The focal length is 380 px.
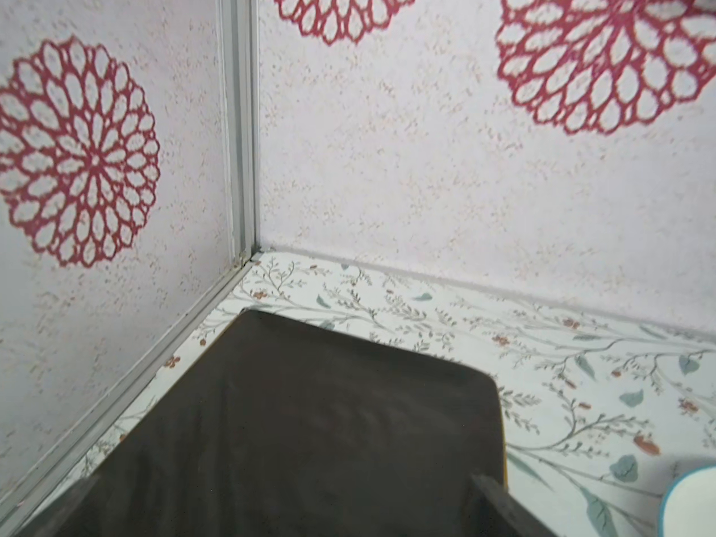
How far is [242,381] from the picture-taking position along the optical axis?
26.3cm

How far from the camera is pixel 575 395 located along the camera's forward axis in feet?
1.221

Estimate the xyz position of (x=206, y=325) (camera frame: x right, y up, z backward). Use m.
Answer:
(-0.161, -0.057, -0.378)

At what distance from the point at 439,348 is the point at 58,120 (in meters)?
0.379

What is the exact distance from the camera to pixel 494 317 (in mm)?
456

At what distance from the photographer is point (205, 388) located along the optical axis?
24.9 cm

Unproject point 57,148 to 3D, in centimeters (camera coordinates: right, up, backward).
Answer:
(-22.8, 8.6, -25.5)

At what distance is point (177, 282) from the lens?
43.5cm

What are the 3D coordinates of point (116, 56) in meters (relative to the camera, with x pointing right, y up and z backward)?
(-0.205, 0.169, -0.296)

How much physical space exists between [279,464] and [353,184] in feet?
1.223

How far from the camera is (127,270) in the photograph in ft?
1.145

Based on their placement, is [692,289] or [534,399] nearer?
[534,399]

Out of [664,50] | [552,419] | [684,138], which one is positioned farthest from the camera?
[684,138]

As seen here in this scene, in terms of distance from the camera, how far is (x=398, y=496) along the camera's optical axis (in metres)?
0.218

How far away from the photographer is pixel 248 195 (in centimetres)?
53.1

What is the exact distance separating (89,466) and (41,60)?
0.270m

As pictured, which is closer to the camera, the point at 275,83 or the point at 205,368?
the point at 205,368

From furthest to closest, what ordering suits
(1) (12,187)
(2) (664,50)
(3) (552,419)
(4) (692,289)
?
(4) (692,289) → (2) (664,50) → (3) (552,419) → (1) (12,187)

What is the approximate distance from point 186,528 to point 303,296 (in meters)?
0.285

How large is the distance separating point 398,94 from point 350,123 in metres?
0.063

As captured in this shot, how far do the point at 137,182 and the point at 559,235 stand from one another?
18.77 inches

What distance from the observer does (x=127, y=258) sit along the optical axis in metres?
0.346

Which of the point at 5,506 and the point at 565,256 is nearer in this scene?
the point at 5,506
